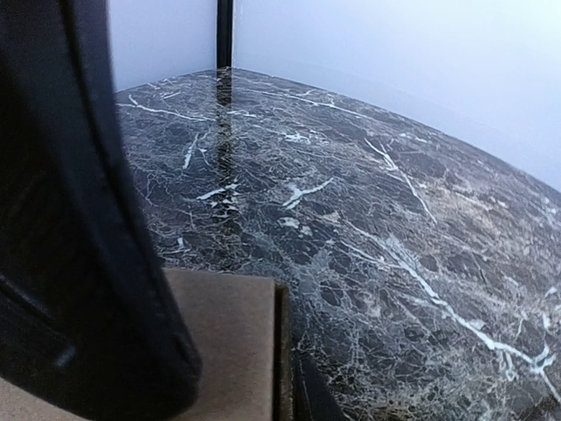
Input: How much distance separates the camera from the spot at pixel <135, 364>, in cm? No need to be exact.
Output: About 3 cm.
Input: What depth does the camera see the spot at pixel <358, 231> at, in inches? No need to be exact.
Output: Close to 9 in.
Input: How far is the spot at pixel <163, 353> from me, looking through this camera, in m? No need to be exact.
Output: About 0.03 m from the camera.
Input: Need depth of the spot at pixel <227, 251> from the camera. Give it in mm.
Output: I'd say 201 mm.
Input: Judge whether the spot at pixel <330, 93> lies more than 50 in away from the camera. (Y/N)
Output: N
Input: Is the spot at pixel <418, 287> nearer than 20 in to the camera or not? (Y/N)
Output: Y
